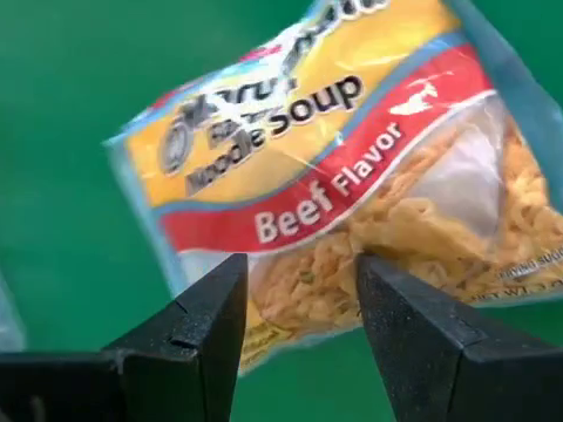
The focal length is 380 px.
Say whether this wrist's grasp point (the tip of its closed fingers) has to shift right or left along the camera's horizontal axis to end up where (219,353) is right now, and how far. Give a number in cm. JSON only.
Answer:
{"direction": "left", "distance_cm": 2.0}

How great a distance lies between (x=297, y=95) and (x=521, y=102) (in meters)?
0.074

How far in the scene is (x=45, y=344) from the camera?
27.2 centimetres

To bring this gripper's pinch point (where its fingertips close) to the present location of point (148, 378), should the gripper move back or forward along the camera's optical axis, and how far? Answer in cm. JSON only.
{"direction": "back", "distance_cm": 7.0}

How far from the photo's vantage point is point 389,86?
11.6 cm

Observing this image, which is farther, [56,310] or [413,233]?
[56,310]

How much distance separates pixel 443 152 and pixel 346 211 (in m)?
0.032

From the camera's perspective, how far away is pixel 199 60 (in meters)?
0.194

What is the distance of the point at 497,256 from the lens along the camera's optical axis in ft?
0.354

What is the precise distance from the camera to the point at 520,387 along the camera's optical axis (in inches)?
1.93

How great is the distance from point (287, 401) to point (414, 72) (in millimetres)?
147

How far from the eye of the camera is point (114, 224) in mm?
230

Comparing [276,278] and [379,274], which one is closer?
[379,274]

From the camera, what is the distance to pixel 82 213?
0.805 ft

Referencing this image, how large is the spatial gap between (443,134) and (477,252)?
3.5 cm

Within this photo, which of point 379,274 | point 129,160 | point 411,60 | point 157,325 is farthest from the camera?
point 129,160

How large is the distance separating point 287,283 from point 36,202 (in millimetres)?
233

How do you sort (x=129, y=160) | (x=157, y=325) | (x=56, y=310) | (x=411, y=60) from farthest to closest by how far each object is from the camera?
(x=56, y=310) > (x=129, y=160) > (x=411, y=60) > (x=157, y=325)

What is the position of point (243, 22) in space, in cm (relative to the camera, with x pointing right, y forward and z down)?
(-1.8, 18.1, -8.9)

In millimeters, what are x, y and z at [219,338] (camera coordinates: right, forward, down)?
(-11, 69, 23)

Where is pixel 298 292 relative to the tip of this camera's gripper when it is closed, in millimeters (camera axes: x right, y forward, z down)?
(-4, 13, 7)

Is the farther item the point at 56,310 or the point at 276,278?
the point at 56,310

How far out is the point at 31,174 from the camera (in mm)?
275

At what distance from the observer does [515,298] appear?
0.110 meters

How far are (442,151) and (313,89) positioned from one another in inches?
1.76

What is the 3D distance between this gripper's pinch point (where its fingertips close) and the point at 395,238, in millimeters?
27

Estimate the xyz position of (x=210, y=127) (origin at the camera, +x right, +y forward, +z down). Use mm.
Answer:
(-26, 140, -31)
